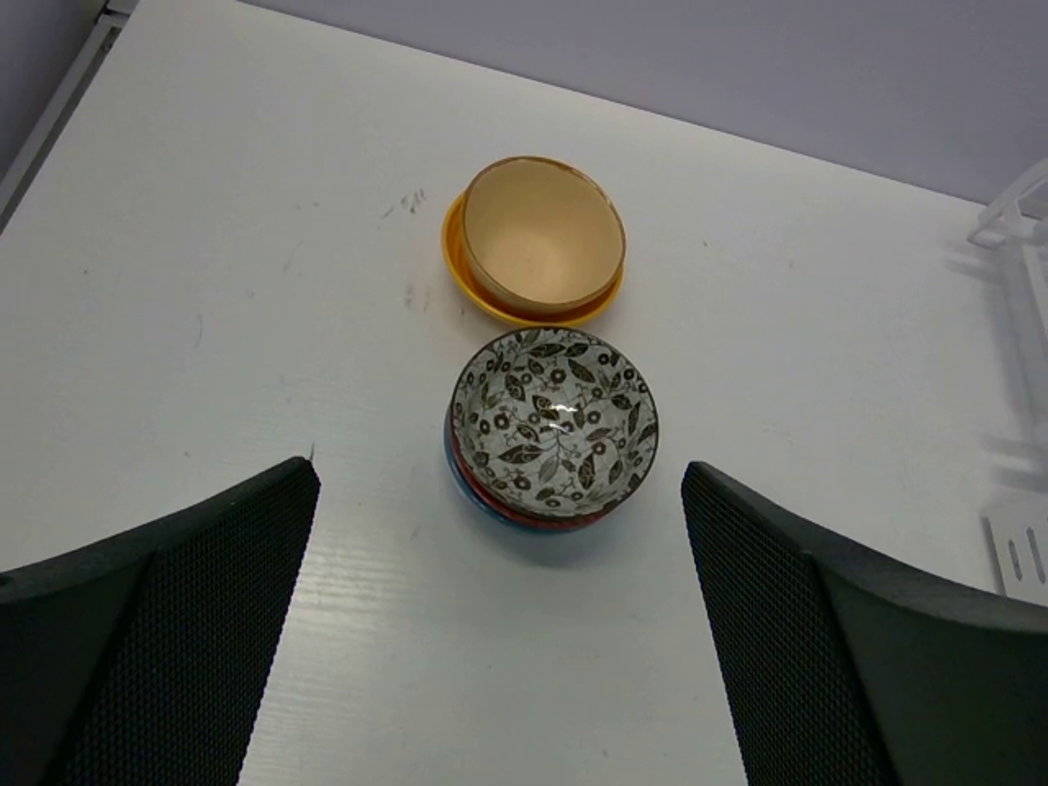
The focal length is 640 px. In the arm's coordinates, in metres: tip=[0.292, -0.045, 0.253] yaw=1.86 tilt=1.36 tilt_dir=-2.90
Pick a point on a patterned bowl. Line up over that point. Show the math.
Patterned bowl: pixel (554, 418)
Spot straight below the gripper: (407, 619)
Offset right in the image ≈ 0.077 m
Offset up in the image ≈ 0.120 m
Image right, in the arm's axes = (cos(yaw), sin(yaw)) = (cos(1.86), sin(1.86)) = (-0.285, 0.958)
Image up, in the arm's axes = (-sin(yaw), cos(yaw)) = (-0.958, -0.285)
Move = offset right · image right + offset up · image up = 0.077 · (-0.285, 0.958) + 0.120 · (-0.958, -0.285) = (-0.137, 0.040) m
Goal = tip + move = (0.292, -0.045) + (-0.137, 0.040) = (0.155, -0.005) m
Distance to move = √((-0.137)² + 0.040²) = 0.143 m
Lined up to begin with (within 0.02 m)? 0.143 ≥ 0.02, so no
